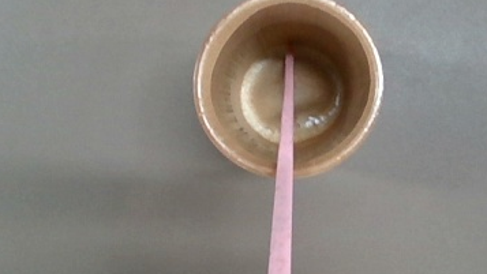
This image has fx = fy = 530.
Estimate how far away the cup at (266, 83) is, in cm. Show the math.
Real size ≈ 8.0 cm
Edges: (194, 83), (382, 83)
Size in the image = 382 - 194 = 188 px
Depth = focal length * real size / size in the image = 530 * 8.0 / 188 = 22.6 cm
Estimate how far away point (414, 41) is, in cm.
34.8
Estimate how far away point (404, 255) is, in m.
0.354
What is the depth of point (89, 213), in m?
0.352
